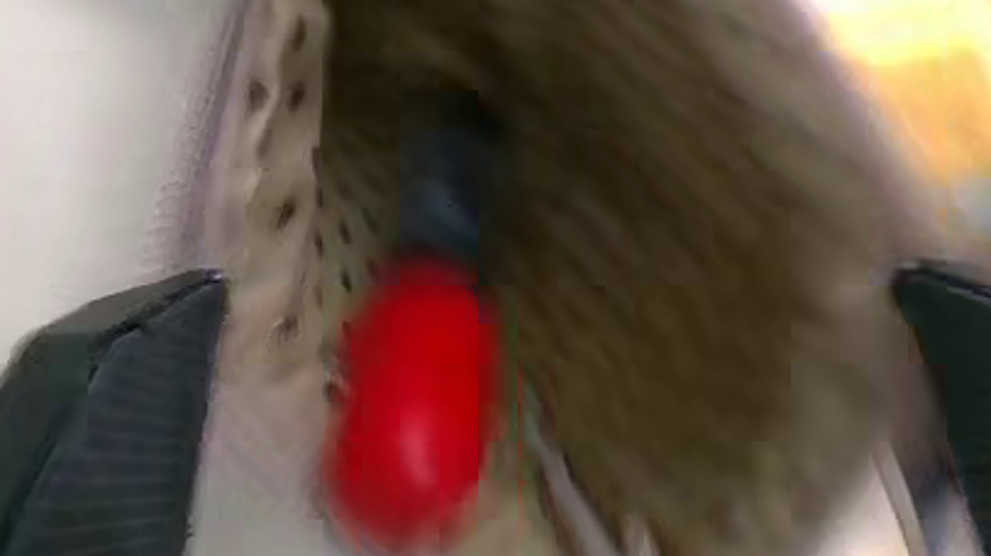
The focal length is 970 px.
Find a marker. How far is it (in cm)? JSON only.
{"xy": [413, 391], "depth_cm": 11.0}
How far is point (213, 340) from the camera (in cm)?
9.6
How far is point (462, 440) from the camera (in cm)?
11.1
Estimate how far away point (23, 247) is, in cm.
13.7
